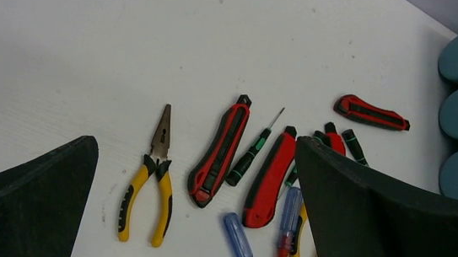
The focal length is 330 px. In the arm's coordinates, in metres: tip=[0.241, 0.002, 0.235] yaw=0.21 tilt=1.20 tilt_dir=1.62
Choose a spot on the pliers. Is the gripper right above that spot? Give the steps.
Pliers: pixel (156, 161)
Where the gripper would land: (121, 179)
Gap right in the picture ~ 0.036 m
Gap up in the picture ~ 0.021 m
Picture right, in the arm's axes = (cos(yaw), sin(yaw)) = (cos(0.21), sin(0.21)) = (0.978, 0.208)
Picture up, in the arm's axes = (-sin(yaw), cos(yaw)) = (-0.208, 0.978)
Move = gap right * picture right + gap up * picture up = 0.036 * (0.978, 0.208) + 0.021 * (-0.208, 0.978) = (0.031, 0.028) m
Target = tip + move = (0.241, 0.002) + (0.031, 0.028) = (0.272, 0.030) m
Distance to move = sqrt(0.031**2 + 0.028**2) = 0.042 m
Lined up (within 0.02 m)? 0.042 >= 0.02, so no
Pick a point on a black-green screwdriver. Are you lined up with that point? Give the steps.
Black-green screwdriver: pixel (244, 163)
Where the gripper would land: (121, 179)
Gap right in the picture ~ 0.150 m
Gap up in the picture ~ 0.024 m
Picture right, in the arm's axes = (cos(yaw), sin(yaw)) = (cos(0.21), sin(0.21)) = (0.978, 0.208)
Picture up, in the arm's axes = (-sin(yaw), cos(yaw)) = (-0.208, 0.978)
Move = gap right * picture right + gap up * picture up = 0.150 * (0.978, 0.208) + 0.024 * (-0.208, 0.978) = (0.142, 0.055) m
Target = tip + move = (0.241, 0.002) + (0.142, 0.055) = (0.383, 0.057) m
Distance to move = sqrt(0.142**2 + 0.055**2) = 0.152 m
Lined up (within 0.02 m)? 0.152 >= 0.02, so no
